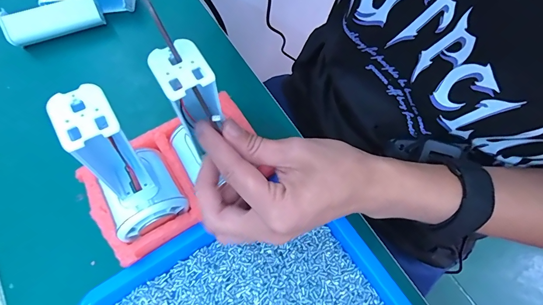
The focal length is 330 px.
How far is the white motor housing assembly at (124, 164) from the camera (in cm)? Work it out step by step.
Edge pixels: (57, 92), (144, 233)
Actual size: about 10.3 cm
Size in pixels = sqrt((144 - 57)^2 + (233 - 92)^2) = 166 px
Depth = focal length * actual size / size in pixels = 330 * 10.3 / 166 = 20.5 cm
